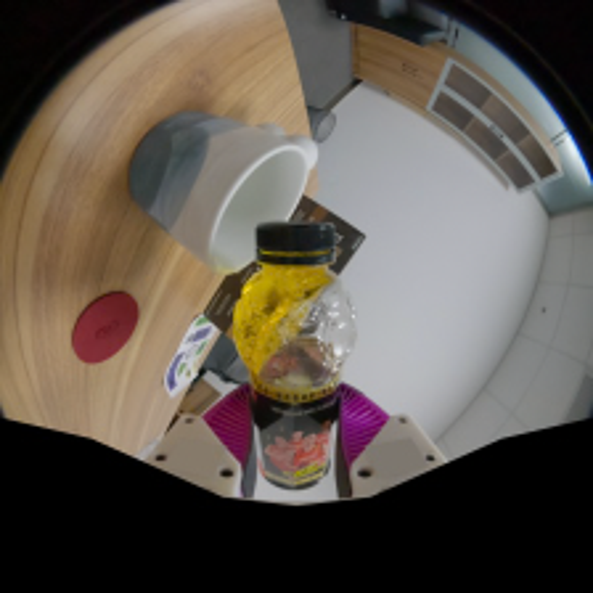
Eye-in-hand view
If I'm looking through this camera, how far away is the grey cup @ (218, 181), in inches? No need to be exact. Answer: 3 in
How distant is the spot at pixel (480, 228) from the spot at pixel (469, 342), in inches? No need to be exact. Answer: 37 in
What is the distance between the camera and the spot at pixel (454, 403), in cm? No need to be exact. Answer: 151 cm
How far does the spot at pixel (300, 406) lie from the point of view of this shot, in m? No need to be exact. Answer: 0.10 m
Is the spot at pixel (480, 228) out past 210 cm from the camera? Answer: no
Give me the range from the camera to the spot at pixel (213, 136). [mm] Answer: 90 mm
